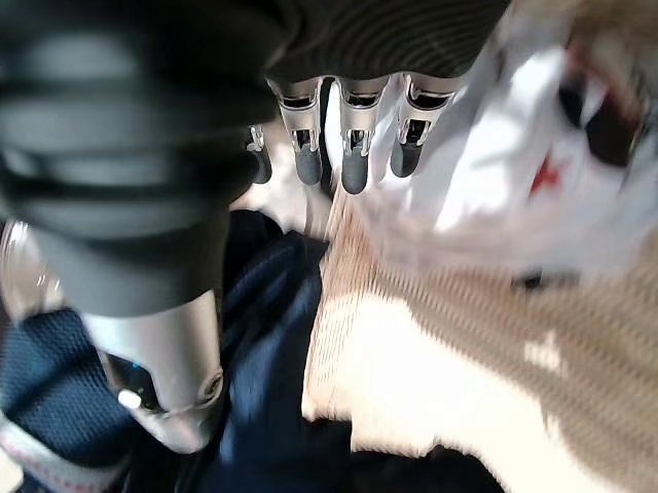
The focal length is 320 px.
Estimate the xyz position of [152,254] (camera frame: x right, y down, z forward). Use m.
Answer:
(-0.028, -0.001, 0.057)

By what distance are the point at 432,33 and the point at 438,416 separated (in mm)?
304

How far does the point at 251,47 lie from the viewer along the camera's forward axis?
0.160 feet

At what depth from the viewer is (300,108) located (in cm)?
12.2

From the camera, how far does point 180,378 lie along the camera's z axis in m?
0.07

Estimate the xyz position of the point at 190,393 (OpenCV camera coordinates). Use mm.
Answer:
(-30, 32, 79)

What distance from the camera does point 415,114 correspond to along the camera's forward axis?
124 mm

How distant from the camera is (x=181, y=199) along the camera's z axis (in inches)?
2.04

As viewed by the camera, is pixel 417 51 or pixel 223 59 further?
pixel 417 51

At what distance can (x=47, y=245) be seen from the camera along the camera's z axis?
0.05 meters

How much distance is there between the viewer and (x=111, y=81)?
42 mm

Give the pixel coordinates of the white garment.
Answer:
(513, 175)

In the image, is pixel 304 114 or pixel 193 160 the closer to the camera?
pixel 193 160

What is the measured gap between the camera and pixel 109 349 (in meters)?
0.07

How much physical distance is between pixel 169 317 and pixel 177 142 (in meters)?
0.04

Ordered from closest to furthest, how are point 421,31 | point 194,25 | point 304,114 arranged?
1. point 194,25
2. point 421,31
3. point 304,114

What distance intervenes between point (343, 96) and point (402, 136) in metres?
0.04
